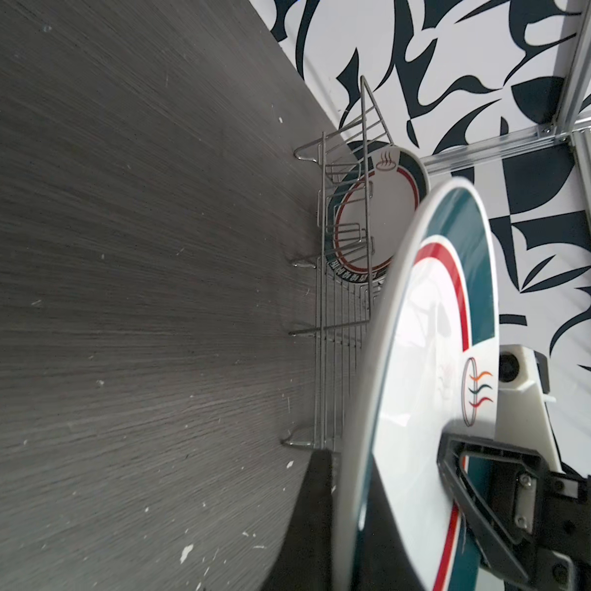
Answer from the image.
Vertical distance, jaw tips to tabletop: 16.6 centimetres
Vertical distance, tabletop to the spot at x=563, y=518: 23.7 centimetres
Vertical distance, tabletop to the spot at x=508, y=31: 29.3 centimetres
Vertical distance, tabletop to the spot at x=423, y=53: 16.9 centimetres
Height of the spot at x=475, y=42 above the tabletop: 24.6 centimetres
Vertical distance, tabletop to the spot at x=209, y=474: 0.0 centimetres
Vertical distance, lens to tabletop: 21.0 centimetres
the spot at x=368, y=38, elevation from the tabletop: 9.8 centimetres
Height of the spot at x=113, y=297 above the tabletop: 0.0 centimetres
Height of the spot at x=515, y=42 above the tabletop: 30.4 centimetres
